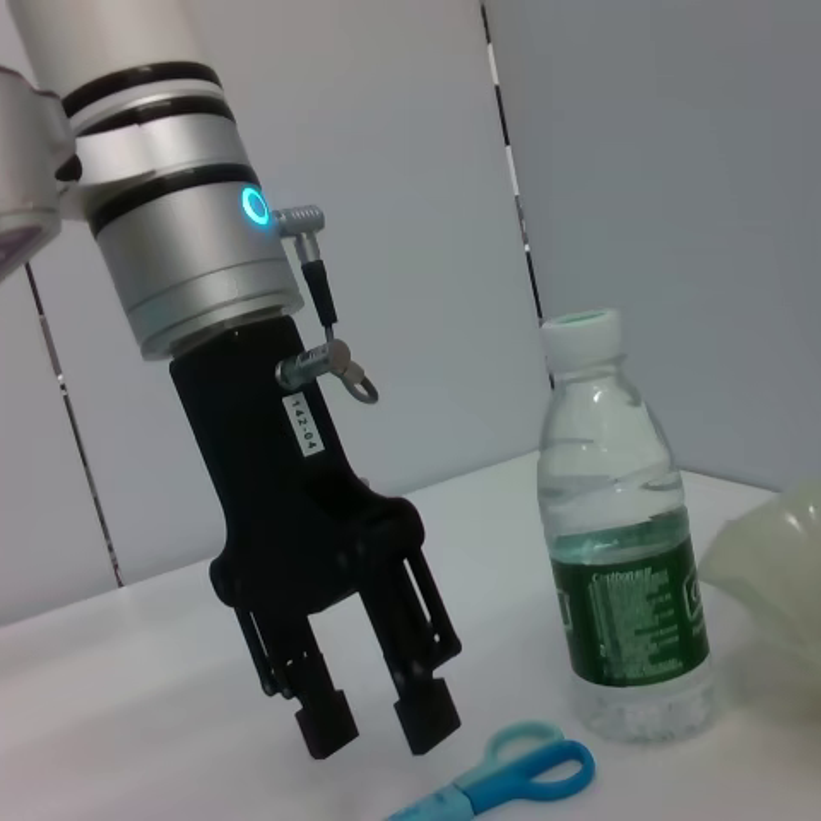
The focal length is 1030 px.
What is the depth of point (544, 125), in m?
0.839
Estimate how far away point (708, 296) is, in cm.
71.1
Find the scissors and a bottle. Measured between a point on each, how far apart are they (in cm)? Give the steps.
Scissors: at (502, 779), depth ≈ 41.3 cm
Bottle: at (611, 500), depth ≈ 40.8 cm
Gap across the image ≈ 11.9 cm
Depth gap = 41.3 - 40.8 = 0.5 cm
Total distance = sqrt(gap across the image^2 + depth gap^2) = sqrt(11.9^2 + 0.5^2) = 11.9 cm
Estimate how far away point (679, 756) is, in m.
0.418
